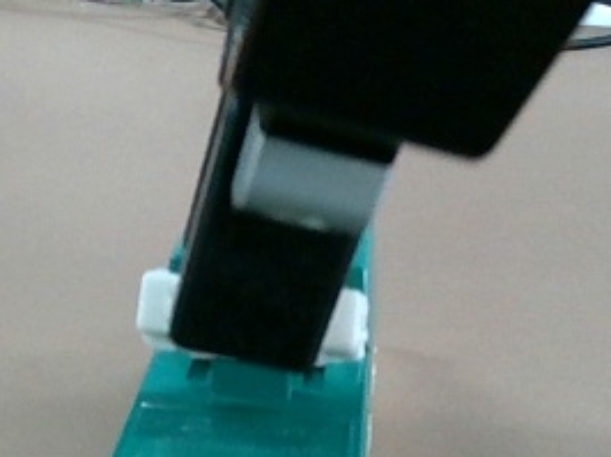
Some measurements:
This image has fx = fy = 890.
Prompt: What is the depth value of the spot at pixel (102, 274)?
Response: I'd estimate 27.1 cm.

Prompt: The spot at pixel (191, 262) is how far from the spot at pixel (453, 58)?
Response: Straight line: 5.5 cm.

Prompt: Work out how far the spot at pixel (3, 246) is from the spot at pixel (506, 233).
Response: roughly 16.6 cm

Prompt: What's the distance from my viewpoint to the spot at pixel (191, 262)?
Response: 13.6 cm, roughly.

